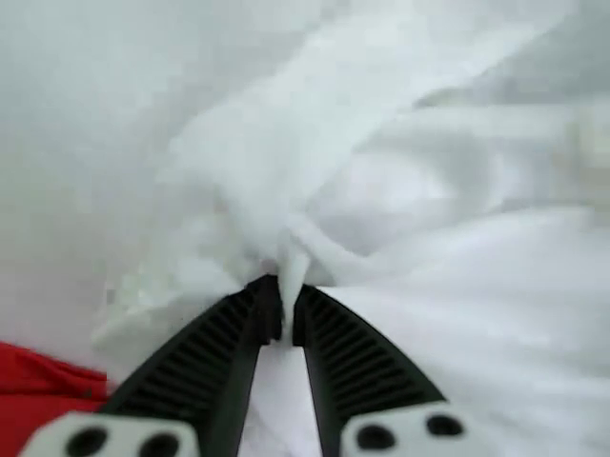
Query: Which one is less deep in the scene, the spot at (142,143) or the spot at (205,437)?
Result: The spot at (205,437)
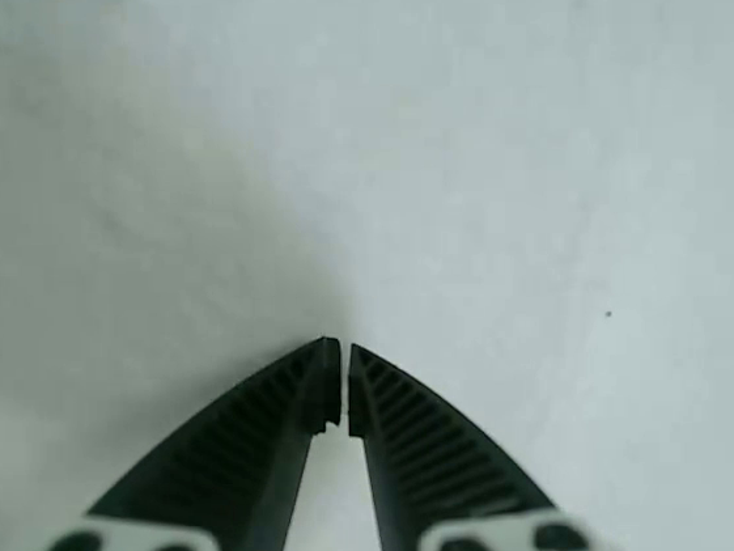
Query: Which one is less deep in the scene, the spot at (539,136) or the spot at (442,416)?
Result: The spot at (442,416)
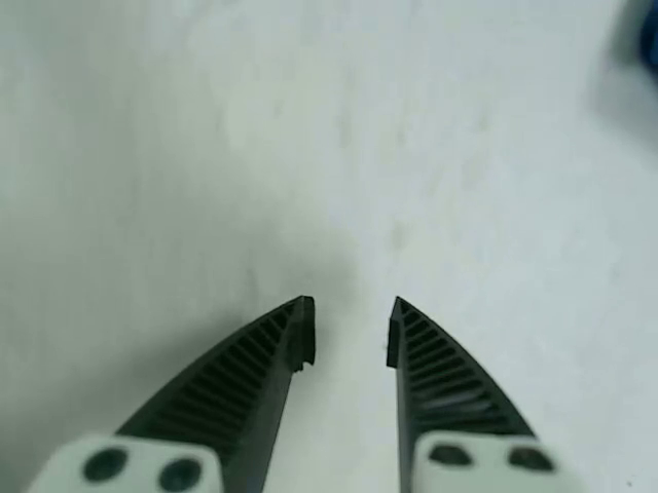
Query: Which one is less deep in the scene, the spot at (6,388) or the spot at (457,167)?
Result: The spot at (6,388)
